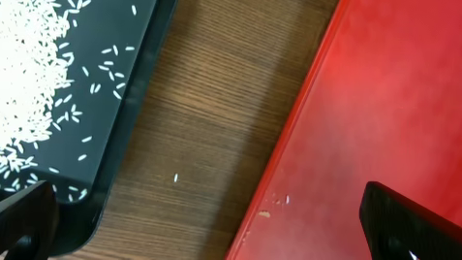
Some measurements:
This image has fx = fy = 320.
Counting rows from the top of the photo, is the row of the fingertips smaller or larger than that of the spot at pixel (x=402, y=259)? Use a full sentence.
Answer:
The row number is smaller for the fingertips.
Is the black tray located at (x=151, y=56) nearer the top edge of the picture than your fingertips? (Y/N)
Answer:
Y.
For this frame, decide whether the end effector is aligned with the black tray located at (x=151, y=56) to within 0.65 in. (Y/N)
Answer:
N
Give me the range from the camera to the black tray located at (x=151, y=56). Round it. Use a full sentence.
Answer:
Measured from the camera, the black tray located at (x=151, y=56) is 8 in away.
